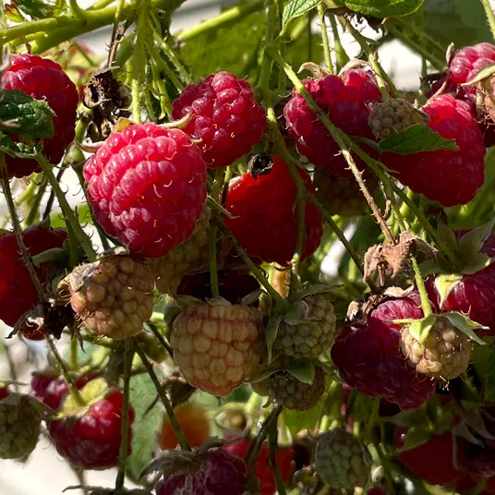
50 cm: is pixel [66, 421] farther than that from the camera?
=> No.
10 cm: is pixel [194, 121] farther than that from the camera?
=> Yes.
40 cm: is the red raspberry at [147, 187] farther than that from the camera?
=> No.
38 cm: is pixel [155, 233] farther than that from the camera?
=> No.
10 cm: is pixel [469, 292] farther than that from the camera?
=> Yes.
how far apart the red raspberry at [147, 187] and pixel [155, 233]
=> 0.3 in.
